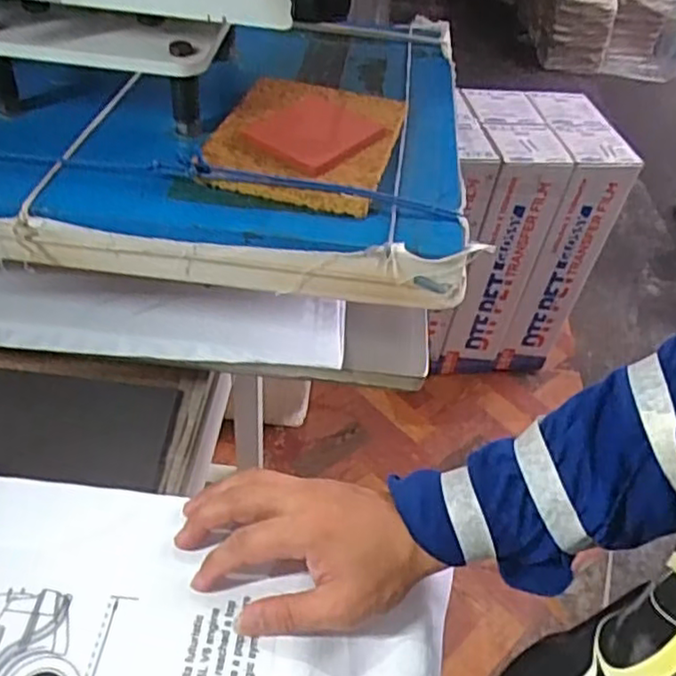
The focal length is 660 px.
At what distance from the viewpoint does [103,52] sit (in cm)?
50.6

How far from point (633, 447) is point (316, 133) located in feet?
1.150

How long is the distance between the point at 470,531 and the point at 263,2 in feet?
1.281

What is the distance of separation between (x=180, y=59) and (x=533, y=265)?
124.2 cm

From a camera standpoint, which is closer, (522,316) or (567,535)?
(567,535)

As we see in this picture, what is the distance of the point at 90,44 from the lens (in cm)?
50.7

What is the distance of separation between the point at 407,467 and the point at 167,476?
1130 millimetres

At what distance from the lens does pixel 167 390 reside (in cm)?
64.9

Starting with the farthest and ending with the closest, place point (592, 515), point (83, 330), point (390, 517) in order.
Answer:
point (83, 330) → point (390, 517) → point (592, 515)

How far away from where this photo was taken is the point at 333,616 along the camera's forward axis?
38.6 centimetres

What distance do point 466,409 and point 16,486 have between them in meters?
1.435

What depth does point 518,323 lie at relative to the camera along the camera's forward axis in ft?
5.758

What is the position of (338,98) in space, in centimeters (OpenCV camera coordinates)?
(0.0, -21.9, 60.4)

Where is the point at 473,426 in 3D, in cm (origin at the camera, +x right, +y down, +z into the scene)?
(35.6, 23.2, 173.6)

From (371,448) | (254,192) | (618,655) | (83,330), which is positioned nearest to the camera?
(618,655)

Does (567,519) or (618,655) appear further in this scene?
(567,519)

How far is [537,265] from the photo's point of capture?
1.608 m

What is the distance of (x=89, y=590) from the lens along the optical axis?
0.408 metres

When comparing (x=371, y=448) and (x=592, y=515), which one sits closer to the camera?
(x=592, y=515)

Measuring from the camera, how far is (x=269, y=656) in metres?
0.390

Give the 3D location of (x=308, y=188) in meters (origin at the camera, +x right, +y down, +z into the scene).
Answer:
(-0.022, -0.113, 0.499)

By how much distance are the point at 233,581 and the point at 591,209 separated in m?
1.323

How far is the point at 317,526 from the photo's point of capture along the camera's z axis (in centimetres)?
39.4
